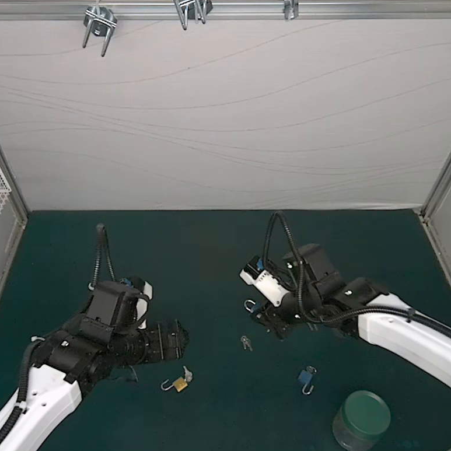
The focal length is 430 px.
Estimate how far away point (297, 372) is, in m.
0.93
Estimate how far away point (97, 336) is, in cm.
59.4
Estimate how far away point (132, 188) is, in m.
1.19
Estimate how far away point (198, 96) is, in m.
0.99
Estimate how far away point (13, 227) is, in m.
1.23
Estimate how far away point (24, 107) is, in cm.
100.5
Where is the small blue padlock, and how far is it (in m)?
(306, 376), 0.923 m
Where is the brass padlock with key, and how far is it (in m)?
(180, 384), 0.901 m
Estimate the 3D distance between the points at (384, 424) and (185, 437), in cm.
37.9
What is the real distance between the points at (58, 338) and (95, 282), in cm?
9.1
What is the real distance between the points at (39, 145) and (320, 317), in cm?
85.0
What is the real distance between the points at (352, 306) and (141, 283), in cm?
35.1
